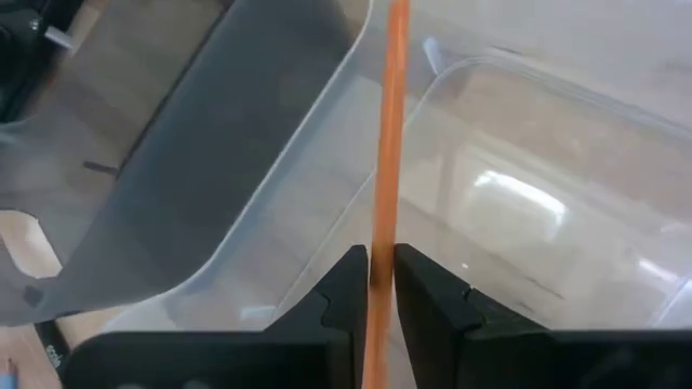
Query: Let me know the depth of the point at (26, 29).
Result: About 31 cm.
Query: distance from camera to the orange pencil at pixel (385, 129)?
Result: About 10 cm.
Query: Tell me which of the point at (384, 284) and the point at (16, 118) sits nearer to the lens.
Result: The point at (384, 284).
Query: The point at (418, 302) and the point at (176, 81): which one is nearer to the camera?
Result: The point at (418, 302).
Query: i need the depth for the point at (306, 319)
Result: About 6 cm.
